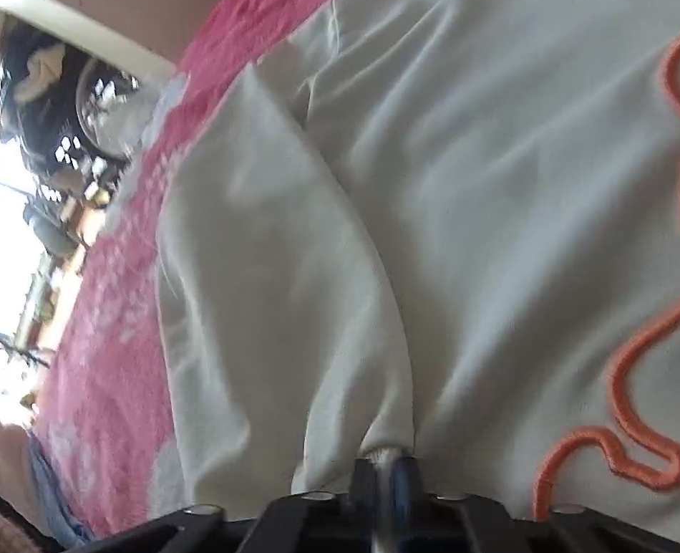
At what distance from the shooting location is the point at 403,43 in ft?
0.81

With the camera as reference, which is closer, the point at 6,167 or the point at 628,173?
the point at 628,173

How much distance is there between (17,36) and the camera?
1343mm

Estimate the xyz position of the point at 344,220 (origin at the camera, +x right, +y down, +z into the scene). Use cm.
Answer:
(0.2, -2.0, 18.9)

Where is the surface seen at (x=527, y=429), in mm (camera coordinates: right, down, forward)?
(51, 41, 134)

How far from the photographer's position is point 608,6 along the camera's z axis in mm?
169

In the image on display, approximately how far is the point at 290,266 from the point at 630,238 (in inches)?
4.89

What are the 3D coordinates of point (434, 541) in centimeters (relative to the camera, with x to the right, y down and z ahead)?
(1.5, 4.4, 8.0)

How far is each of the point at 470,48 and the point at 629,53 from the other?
7.7cm

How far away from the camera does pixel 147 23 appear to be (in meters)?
1.27

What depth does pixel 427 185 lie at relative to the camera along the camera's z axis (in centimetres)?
18.5

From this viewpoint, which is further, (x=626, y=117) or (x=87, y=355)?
(x=87, y=355)

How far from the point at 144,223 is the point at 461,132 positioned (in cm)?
29.2

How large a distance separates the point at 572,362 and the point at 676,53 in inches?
4.18

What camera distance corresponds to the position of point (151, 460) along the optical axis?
0.28 metres

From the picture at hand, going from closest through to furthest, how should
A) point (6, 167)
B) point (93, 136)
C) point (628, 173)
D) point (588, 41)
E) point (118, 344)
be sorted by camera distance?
point (628, 173) < point (588, 41) < point (118, 344) < point (93, 136) < point (6, 167)

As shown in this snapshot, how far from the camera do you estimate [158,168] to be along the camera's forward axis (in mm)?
433

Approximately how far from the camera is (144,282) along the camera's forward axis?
1.202 ft

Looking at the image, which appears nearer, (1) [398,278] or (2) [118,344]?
(1) [398,278]

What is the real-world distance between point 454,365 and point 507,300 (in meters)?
0.03

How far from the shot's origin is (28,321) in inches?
98.35

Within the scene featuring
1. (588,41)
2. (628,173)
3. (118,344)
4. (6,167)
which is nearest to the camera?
(628,173)

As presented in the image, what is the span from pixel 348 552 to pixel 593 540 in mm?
40
